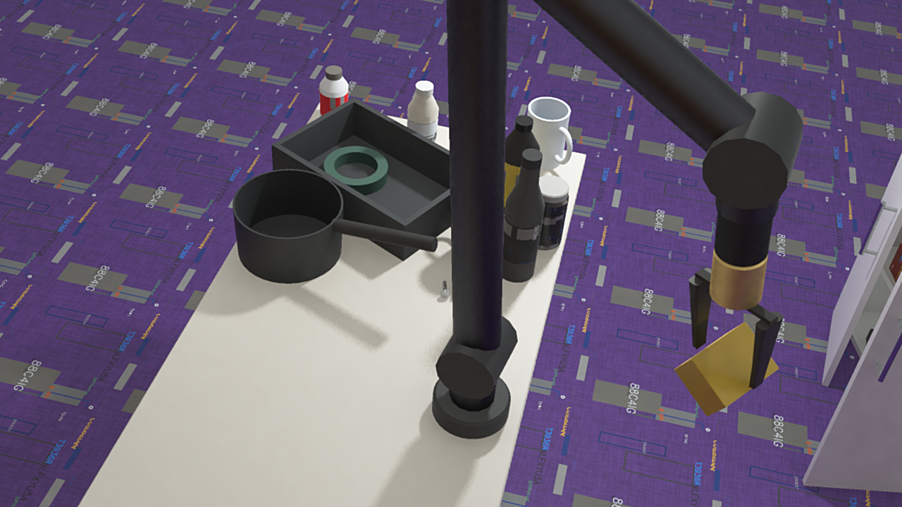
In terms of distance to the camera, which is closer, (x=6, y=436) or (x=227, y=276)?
(x=227, y=276)

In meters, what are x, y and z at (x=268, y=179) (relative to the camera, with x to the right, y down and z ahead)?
(-0.293, -0.119, 1.736)

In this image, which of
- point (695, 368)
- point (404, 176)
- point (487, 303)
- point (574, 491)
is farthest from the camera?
point (574, 491)

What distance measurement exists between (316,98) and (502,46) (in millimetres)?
2107

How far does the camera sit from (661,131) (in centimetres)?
316.6

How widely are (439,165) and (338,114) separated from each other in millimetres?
207

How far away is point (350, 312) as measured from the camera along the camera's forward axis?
1643 millimetres

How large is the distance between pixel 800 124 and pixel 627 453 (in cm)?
131.8

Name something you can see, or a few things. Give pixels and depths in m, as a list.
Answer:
- jar [553,210]: 1.715 m
- pot [299,215]: 1.795 m

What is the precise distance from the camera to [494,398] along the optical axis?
4.888ft

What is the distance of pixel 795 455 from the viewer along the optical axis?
90.72 inches

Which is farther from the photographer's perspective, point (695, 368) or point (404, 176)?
point (404, 176)

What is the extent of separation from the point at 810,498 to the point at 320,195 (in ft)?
3.988

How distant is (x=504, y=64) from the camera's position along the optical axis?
1.142 metres

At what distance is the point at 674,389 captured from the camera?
2.422 metres

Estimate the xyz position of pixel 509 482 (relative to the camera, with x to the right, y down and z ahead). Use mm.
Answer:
(120, 466, 2202)

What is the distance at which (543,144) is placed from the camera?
190.2 centimetres

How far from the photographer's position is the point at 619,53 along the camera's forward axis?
103.9cm
